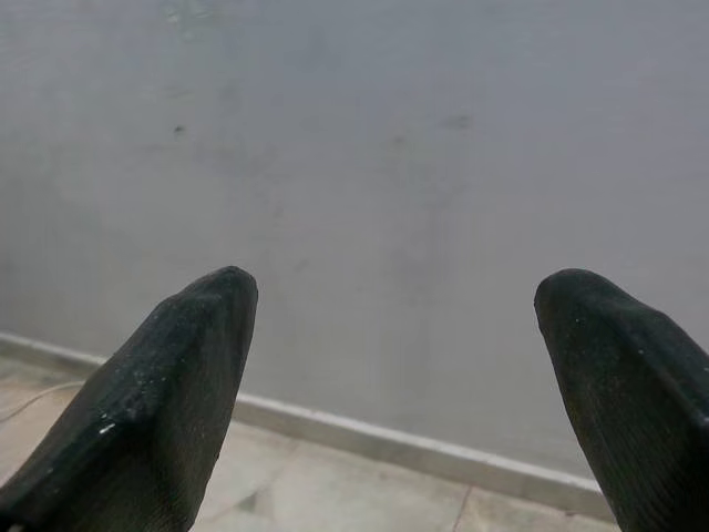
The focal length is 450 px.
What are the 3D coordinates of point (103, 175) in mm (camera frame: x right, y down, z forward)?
(-435, -149, 757)

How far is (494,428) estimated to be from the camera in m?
0.76

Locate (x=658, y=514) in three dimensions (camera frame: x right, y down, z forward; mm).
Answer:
(43, 36, 63)

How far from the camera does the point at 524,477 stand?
2.557 feet

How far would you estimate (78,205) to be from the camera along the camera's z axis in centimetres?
79.3

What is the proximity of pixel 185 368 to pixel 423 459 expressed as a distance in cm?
86.6

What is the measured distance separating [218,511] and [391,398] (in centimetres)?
38.3

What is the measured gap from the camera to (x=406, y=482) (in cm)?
84.3

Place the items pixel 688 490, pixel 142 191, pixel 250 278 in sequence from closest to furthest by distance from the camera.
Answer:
1. pixel 688 490
2. pixel 250 278
3. pixel 142 191

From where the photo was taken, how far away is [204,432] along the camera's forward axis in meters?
0.07

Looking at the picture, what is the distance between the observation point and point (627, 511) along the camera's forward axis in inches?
2.73

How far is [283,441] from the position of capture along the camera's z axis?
36.52 inches

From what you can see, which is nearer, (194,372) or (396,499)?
(194,372)

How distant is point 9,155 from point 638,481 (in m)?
1.00

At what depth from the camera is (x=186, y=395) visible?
0.211 ft

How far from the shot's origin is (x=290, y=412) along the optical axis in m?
0.90

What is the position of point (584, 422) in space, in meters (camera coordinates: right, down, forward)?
(0.041, 0.029, 0.081)

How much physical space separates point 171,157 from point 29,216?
353 millimetres

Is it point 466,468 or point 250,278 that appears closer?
point 250,278

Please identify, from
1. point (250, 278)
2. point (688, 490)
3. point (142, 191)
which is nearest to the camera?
point (688, 490)

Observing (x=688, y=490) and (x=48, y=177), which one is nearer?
(x=688, y=490)

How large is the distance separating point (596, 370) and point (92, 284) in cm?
99.0

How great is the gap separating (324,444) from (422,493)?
0.709 ft
